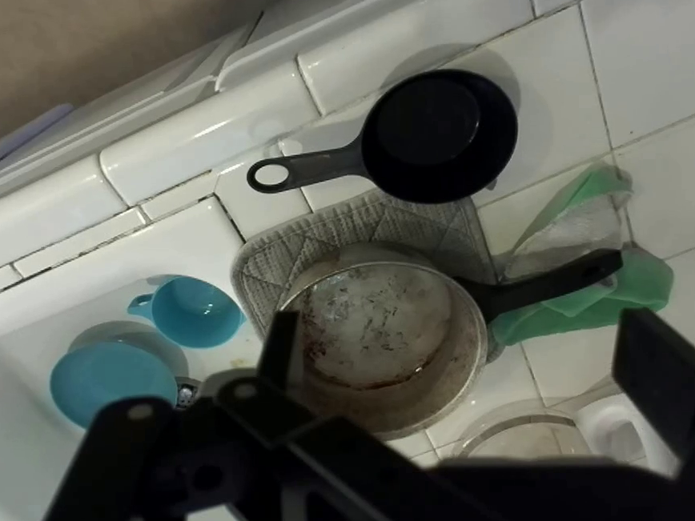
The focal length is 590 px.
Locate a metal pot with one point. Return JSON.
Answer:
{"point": [389, 328]}
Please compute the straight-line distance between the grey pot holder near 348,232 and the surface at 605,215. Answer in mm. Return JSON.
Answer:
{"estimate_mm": 192}
